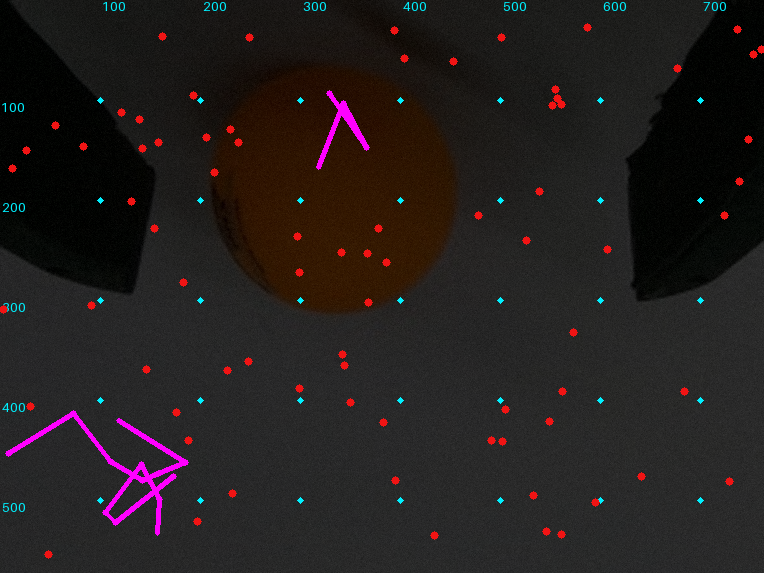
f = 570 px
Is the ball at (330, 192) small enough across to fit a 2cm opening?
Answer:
no
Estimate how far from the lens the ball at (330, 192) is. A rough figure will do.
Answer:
8cm
